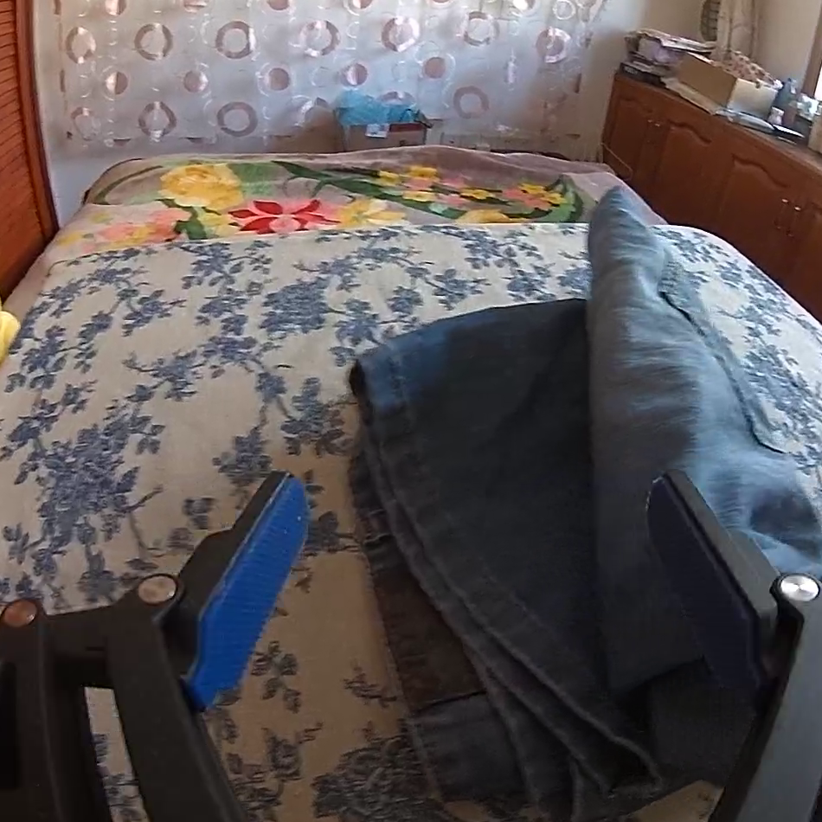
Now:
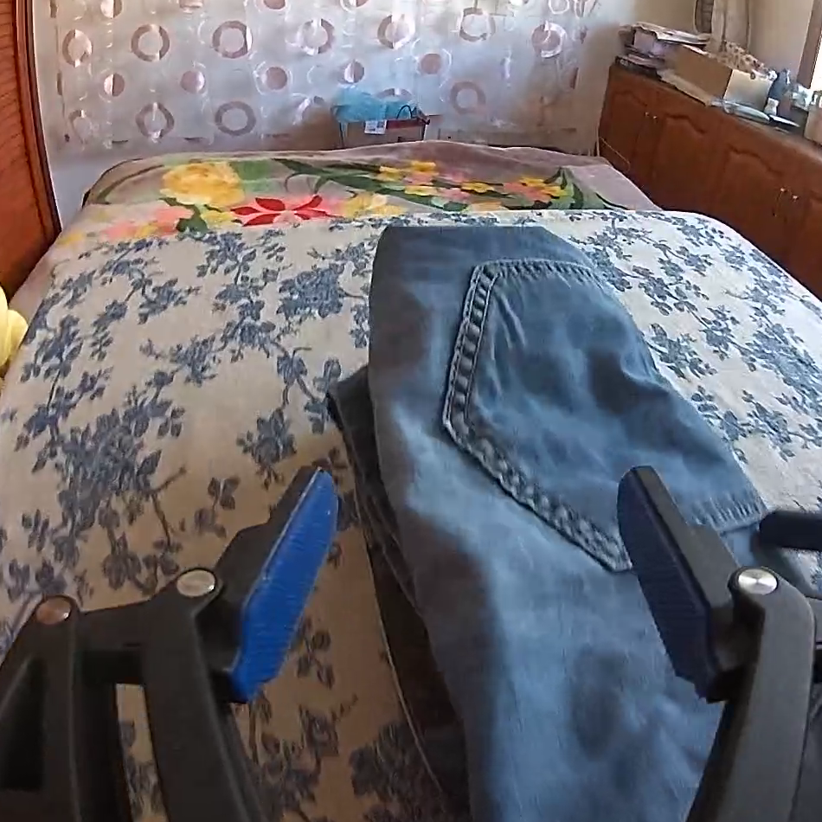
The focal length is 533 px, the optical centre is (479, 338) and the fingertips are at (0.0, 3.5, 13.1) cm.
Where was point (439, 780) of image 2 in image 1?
[401, 808]
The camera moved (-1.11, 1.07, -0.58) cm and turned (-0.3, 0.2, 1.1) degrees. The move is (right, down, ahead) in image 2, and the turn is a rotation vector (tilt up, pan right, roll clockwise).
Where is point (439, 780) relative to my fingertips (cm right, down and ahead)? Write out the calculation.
In image 1: (401, 808)
Lens distortion: too large to triangulate
Depth by eye ≈ 13.0 cm
Right of the camera ≈ -1.3 cm
Down from the camera ≈ 14.5 cm
Offset = (right, down, depth) − fingertips = (-1.3, 14.5, 13.0) − (0.0, 3.5, 13.1) = (-1.3, 11.0, -0.1) cm
Would the fingertips close on that exact spot? no
